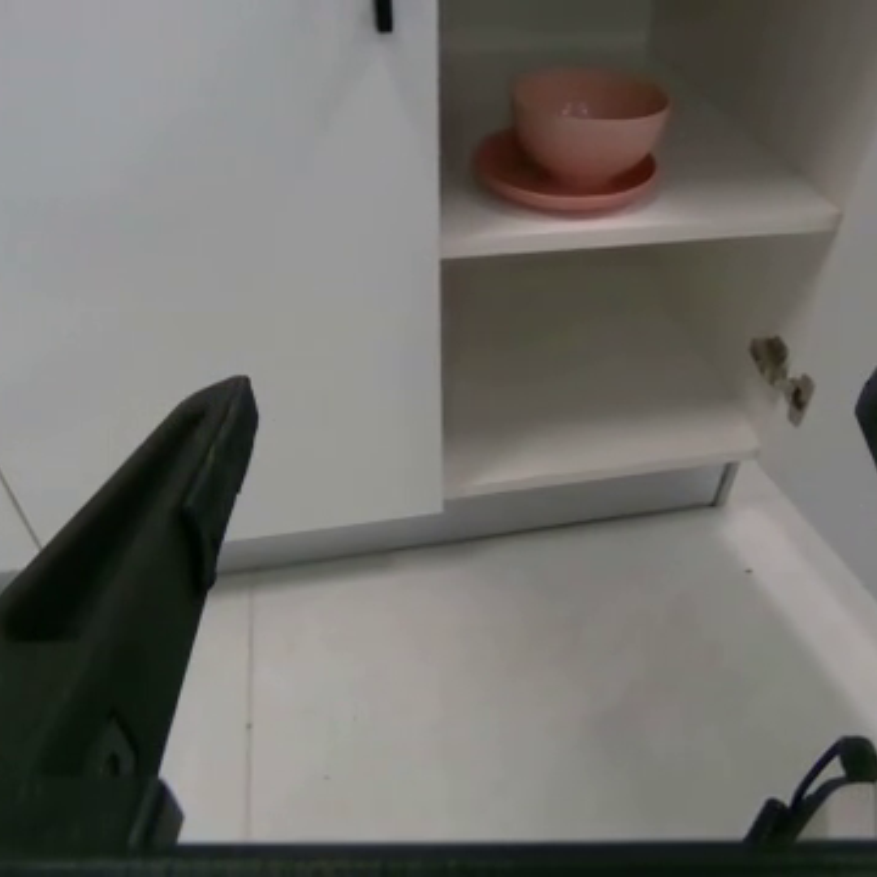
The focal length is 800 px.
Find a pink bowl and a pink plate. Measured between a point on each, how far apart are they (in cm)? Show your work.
Pink bowl: at (598, 142), depth ≈ 66.5 cm
Pink plate: at (517, 181), depth ≈ 68.8 cm
Difference across the image ≈ 7.1 cm
Depth difference = 68.8 - 66.5 = 2.3 cm
Straight-line distance = √(difference across the image² + depth difference²) = √(7.1² + 2.3²) = 7.5 cm
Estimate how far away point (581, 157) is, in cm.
67.7
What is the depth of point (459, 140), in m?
0.777
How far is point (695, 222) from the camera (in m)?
0.688
